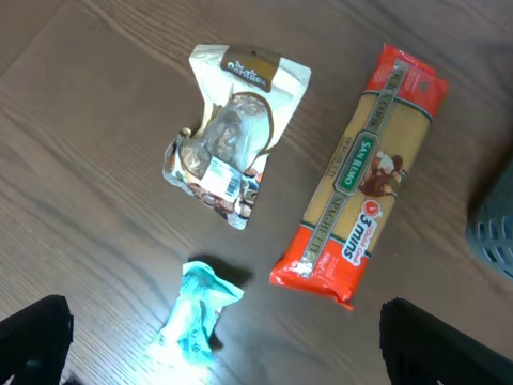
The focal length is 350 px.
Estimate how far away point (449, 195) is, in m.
0.417
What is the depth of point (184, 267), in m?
0.414
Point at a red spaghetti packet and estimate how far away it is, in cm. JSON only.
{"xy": [321, 267], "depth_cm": 38.5}
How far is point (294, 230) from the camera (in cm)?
42.5
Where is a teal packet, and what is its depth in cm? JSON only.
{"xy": [181, 347], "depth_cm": 37.5}
